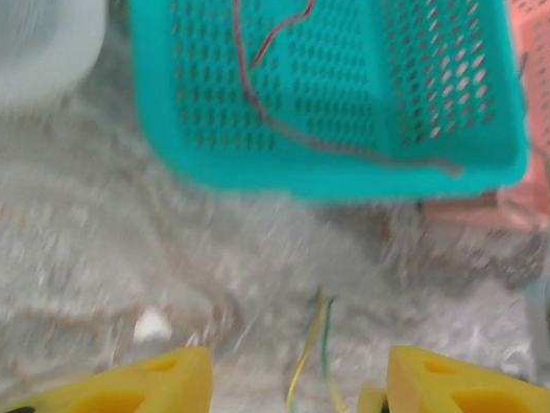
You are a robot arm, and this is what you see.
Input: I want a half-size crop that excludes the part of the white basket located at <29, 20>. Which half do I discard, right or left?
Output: left
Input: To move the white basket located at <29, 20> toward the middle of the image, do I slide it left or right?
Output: right
